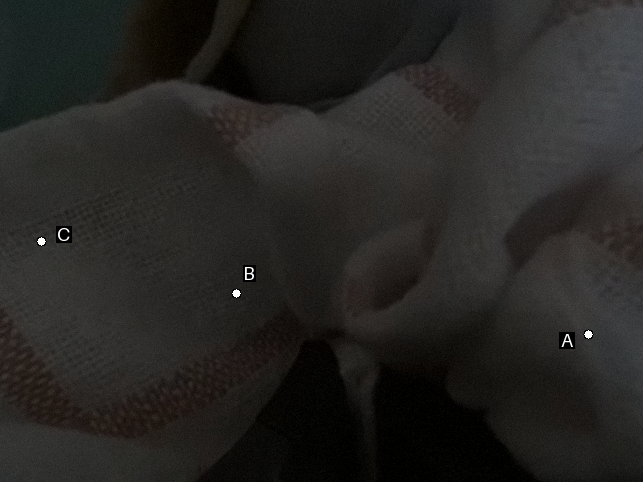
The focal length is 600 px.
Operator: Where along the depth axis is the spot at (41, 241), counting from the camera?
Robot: 9.4 centimeters.
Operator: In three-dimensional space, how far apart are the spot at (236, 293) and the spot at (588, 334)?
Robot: 5.4 centimeters.
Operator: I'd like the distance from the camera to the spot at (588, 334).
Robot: 6.6 centimeters.
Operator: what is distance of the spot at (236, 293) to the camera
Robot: 9.9 centimeters.
